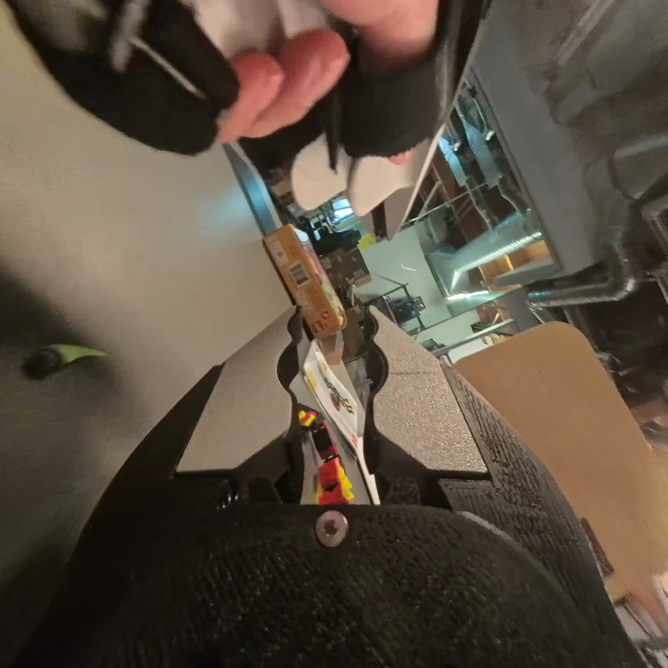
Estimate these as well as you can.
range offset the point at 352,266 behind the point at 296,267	368.3 cm
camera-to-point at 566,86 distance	219.2 cm
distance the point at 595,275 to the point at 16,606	350.1 cm
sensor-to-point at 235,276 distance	25.4 cm
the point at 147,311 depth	13.9 cm
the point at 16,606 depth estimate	6.5 cm
